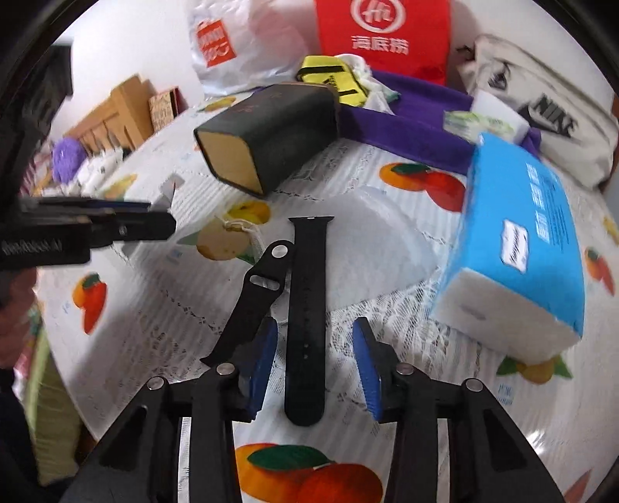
**i need the depth for pixel (355,199)
I need it in centimetres.**
about 18.0 cm

**Which one is closer up, pixel (375,272) or pixel (259,424)?**
pixel (259,424)

**Of pixel (313,450) and pixel (287,280), which is a longer way from the camera?**
pixel (287,280)

**Identify whichever of pixel (457,430) and pixel (488,370) lies farther from the camera.**
pixel (488,370)

**Could you tell me how far apart pixel (488,370) and pixel (355,199) really are, in centimetres?**
about 15.4 cm

